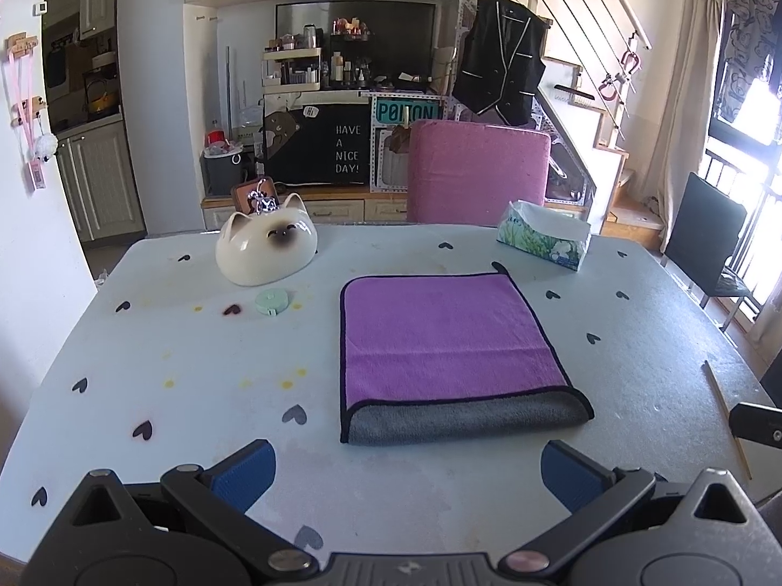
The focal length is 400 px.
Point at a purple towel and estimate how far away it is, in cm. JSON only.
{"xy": [440, 356], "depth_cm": 51.9}
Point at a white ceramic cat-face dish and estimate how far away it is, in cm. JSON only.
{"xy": [258, 249], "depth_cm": 57.7}
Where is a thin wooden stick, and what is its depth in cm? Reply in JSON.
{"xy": [713, 380], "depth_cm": 52.0}
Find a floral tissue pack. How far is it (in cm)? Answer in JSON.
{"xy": [542, 232], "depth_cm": 69.6}
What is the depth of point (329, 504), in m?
0.362
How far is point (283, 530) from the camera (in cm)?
33.6
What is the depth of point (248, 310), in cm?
56.7
